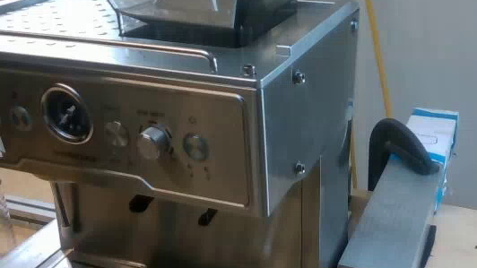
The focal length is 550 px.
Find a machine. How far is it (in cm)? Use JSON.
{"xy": [188, 139], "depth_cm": 37.4}
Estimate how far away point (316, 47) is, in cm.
42.3
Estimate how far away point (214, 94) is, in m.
0.348
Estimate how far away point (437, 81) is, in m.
1.207
